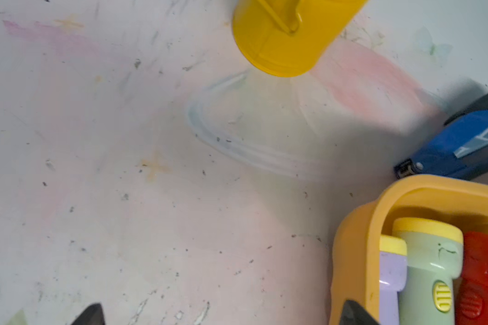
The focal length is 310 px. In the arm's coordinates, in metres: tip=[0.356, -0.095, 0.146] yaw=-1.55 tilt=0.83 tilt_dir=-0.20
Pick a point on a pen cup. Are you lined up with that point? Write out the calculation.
Pen cup: at (297, 5)
Where the gripper would land if lowered straight down: (177, 271)
Offset right in the image: about 0.063 m
Offset up in the image: about 0.157 m
Image right, in the arm's axes = (cos(yaw), sin(yaw)) = (cos(-1.55), sin(-1.55)) = (0.021, -1.000)
Image up, in the arm's axes = (-sin(yaw), cos(yaw)) = (1.000, 0.021)
Move = offset right * image right + offset up * image up = 0.063 * (0.021, -1.000) + 0.157 * (1.000, 0.021) = (0.158, -0.060) m
Goal = tip + move = (0.356, -0.095) + (0.158, -0.060) = (0.514, -0.155) m
Distance to move = sqrt(0.158^2 + (-0.060)^2) = 0.169 m
Lined up (within 0.02 m)? 0.169 >= 0.02, so no
